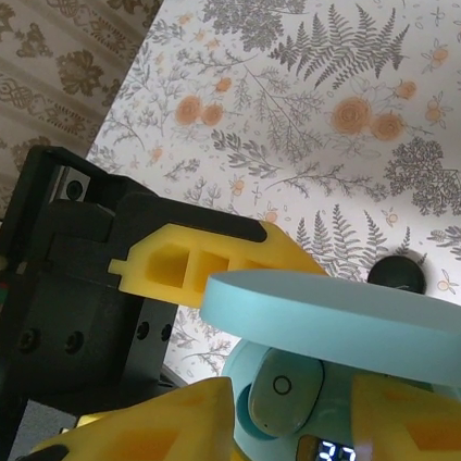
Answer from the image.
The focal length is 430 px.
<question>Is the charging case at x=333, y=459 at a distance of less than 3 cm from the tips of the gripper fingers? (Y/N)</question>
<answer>Y</answer>
